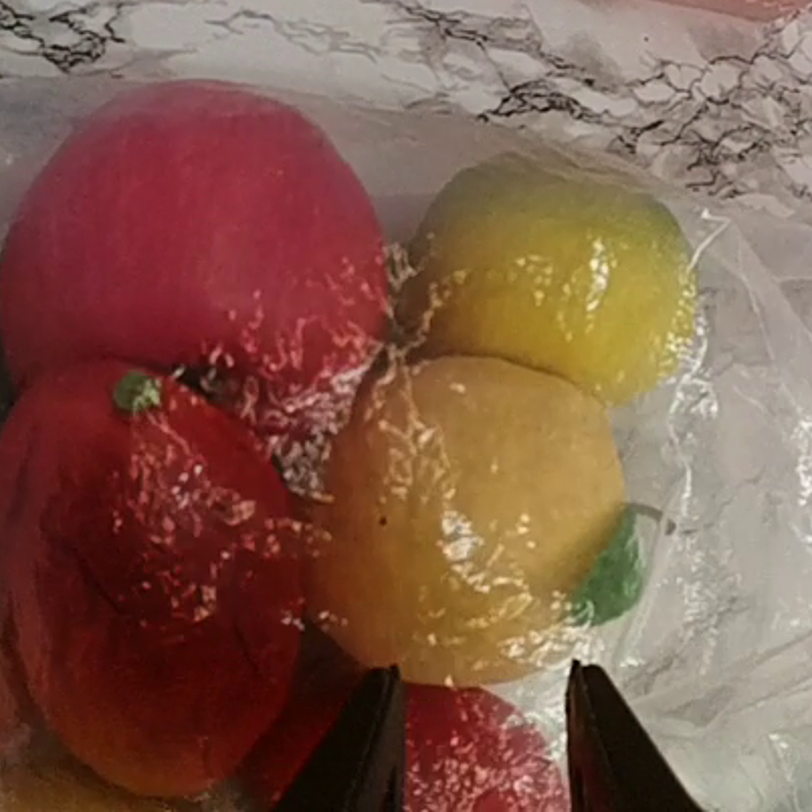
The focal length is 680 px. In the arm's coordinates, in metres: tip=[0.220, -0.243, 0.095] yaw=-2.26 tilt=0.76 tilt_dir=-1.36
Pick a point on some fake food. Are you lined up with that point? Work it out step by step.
Fake food: at (469, 518)
Going straight down, the gripper lands at: (439, 668)
Error right in the picture ≈ 0.003 m
Error up in the picture ≈ 0.026 m
Picture right, in the arm's axes = (cos(yaw), sin(yaw)) = (cos(-2.26), sin(-2.26)) = (-0.636, -0.772)
Picture up, in the arm's axes = (-sin(yaw), cos(yaw)) = (0.772, -0.636)
Move = error right * picture right + error up * picture up = 0.003 * (-0.636, -0.772) + 0.026 * (0.772, -0.636) = (0.018, -0.019) m
Goal = tip + move = (0.220, -0.243) + (0.018, -0.019) = (0.238, -0.262) m
Distance to move = sqrt(0.018^2 + (-0.019)^2) = 0.026 m
Lined up (within 0.02 m)? 0.026 >= 0.02, so no
